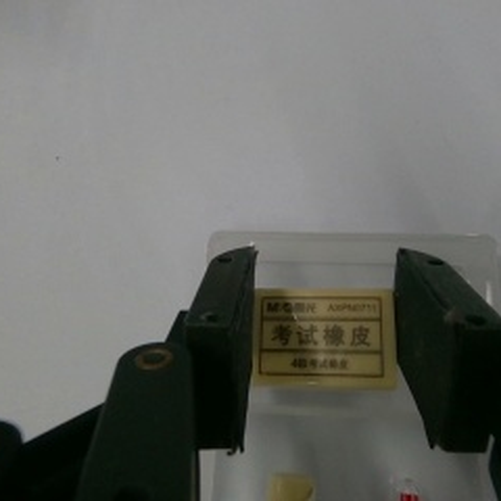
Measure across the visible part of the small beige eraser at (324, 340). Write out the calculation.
Actual span ~ 1.8 cm
Opposite edges: (324, 291), (324, 387)
Apparent span = 387 - 291 = 96 px
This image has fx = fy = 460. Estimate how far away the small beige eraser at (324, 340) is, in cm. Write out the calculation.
Depth = focal length * actual span / apparent span = 460 * 1.8 / 96 = 8.6 cm
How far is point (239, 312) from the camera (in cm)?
7.5
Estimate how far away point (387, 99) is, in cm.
14.8
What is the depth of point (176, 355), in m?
0.065
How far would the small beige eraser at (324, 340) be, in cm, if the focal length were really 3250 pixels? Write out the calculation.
Depth = focal length * actual span / apparent span = 3250 * 1.8 / 96 = 60.9 cm
